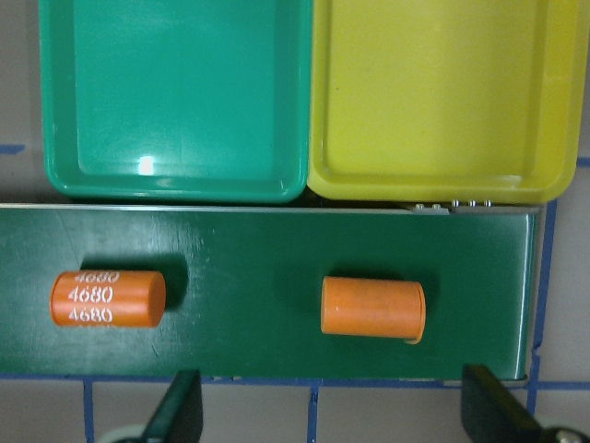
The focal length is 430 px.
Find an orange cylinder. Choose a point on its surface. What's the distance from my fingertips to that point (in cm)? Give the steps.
Where the fingertips would meet: at (328, 376), depth ≈ 16.0 cm
Orange cylinder: at (87, 297), depth ≈ 35.7 cm
Forward = object depth − fingertip depth = 35.7 − 16.0 = 19.7 cm
Right of the fingertips ≈ -18.6 cm
Down from the fingertips ≈ 0.6 cm
Straight-line distance = √(forward² + right² + down²) = √(19.7² + (-18.6)² + 0.6²) = 27.1 cm
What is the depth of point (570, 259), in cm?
44.7
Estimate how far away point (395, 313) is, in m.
0.355
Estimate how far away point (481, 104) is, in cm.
42.5
